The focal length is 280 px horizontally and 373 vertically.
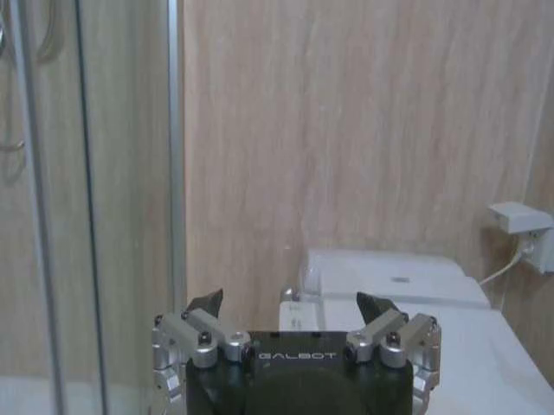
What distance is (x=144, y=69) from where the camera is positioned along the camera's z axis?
71.8 cm

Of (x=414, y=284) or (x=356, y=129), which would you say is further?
(x=356, y=129)

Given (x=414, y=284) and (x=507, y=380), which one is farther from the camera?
(x=414, y=284)

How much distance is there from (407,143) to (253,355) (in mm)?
810

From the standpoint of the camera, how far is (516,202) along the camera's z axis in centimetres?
78.4

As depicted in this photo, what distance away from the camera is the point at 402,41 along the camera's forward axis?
2.529 ft

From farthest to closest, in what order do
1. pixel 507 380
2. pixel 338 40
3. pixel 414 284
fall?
pixel 338 40 → pixel 414 284 → pixel 507 380

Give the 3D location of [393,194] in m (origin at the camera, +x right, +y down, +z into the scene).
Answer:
(0.336, -0.040, 0.842)

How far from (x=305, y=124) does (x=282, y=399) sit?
0.749 metres

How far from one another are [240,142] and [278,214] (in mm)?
198

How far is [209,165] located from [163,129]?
145mm

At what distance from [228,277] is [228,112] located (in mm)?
380

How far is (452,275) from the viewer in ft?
2.234

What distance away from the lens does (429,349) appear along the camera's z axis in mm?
154

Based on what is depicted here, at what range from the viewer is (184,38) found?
2.562 ft

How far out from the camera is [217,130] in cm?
81.8

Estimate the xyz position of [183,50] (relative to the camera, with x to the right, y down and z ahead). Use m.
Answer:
(-0.273, -0.340, 0.780)

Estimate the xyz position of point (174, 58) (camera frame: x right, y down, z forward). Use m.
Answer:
(-0.286, -0.310, 0.746)

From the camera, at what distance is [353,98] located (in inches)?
31.38

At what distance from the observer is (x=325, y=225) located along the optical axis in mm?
861

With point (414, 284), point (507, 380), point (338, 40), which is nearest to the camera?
point (507, 380)

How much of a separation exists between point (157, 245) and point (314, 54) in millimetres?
604

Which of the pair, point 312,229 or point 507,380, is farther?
point 312,229
